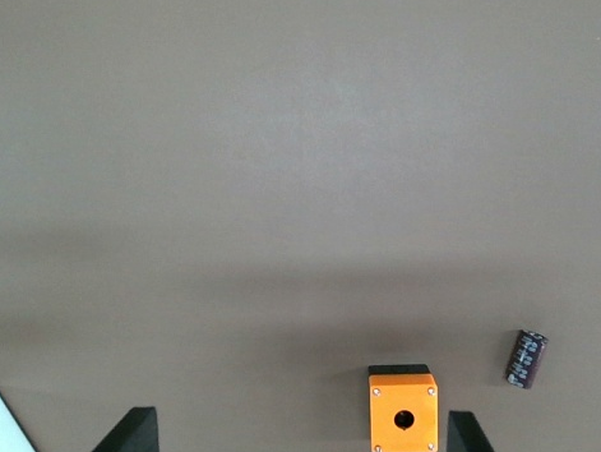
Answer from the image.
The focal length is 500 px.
Looking through the camera, point (324,79) is about 55.7 centimetres away.
Measured from the camera, point (0,206) is 60.8 centimetres away.
The z-distance from the camera to point (378,58) is 54.9 centimetres.
